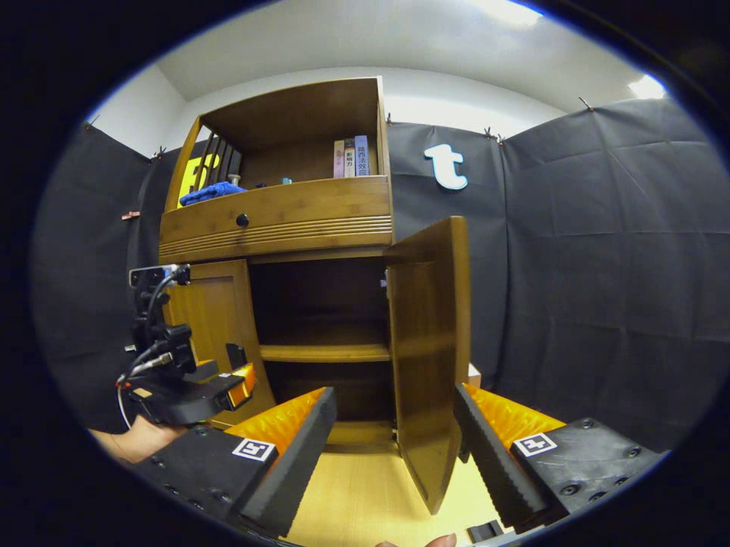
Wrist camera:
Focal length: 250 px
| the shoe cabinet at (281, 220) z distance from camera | 42.6 centimeters |
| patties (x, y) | patties not found |
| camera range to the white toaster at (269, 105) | not in this picture |
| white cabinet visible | no |
